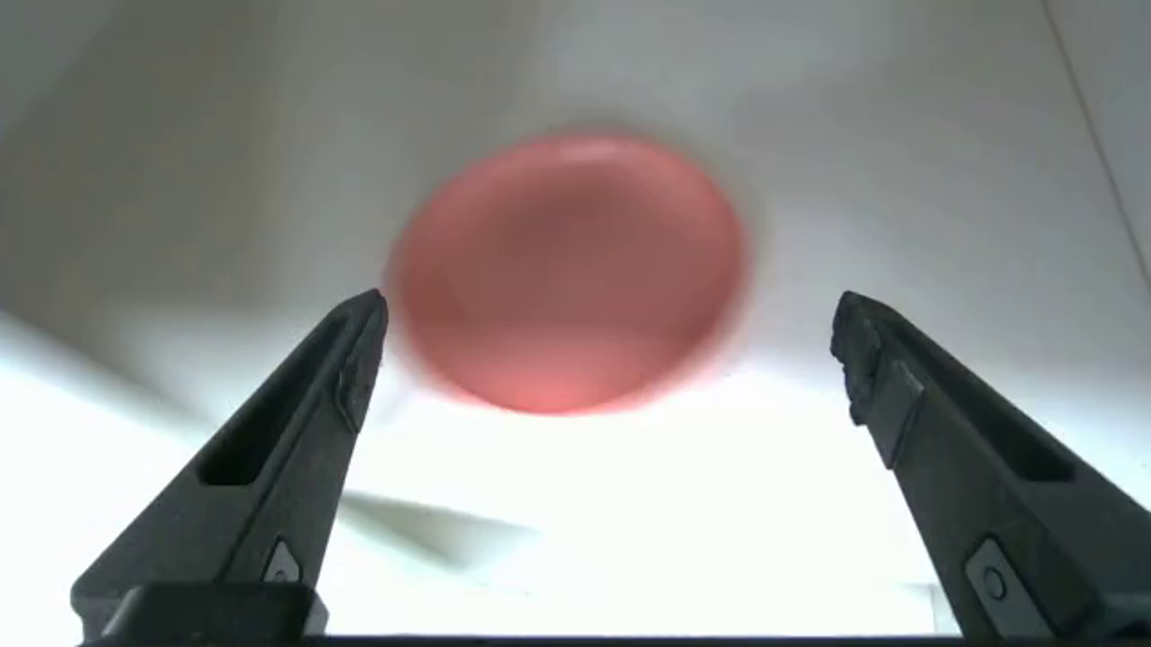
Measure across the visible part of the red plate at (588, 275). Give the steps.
Actual size ≈ 17.7 cm
Edges: (387, 275), (745, 275)
Size in the image = 745 - 387 = 358 px
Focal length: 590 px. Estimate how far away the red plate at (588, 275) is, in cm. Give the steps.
Depth = focal length · actual size / size in the image = 590 · 17.7 / 358 = 29.2 cm
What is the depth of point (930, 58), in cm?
30.7
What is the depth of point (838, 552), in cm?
20.9
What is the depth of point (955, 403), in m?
0.09
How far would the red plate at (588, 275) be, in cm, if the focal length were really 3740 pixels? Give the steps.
Depth = focal length · actual size / size in the image = 3740 · 17.7 / 358 = 184.9 cm
